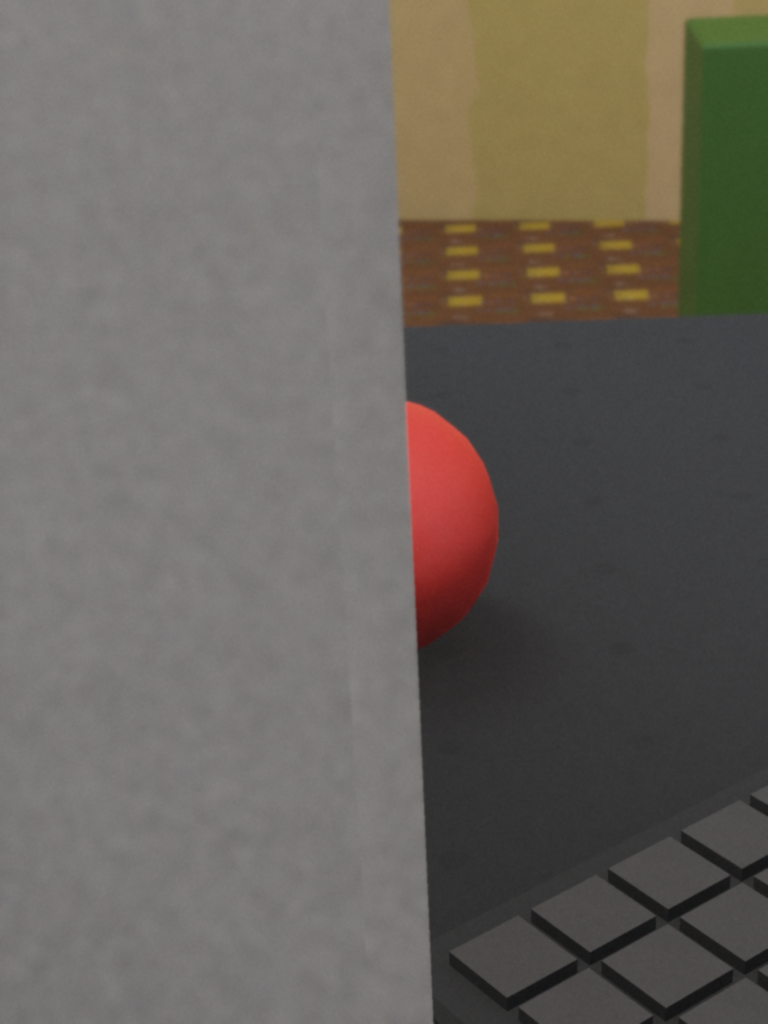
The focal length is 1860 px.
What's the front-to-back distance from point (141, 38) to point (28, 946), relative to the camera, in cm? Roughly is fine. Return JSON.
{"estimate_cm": 4}

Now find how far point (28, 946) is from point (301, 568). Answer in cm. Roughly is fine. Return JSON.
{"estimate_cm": 6}

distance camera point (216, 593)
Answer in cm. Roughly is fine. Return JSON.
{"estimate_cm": 20}

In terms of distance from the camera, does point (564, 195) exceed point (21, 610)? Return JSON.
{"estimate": true}

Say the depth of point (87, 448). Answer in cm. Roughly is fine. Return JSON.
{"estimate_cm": 19}

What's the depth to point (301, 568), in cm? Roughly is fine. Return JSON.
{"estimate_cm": 20}

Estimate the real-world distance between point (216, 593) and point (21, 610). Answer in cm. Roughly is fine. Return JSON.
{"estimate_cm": 2}

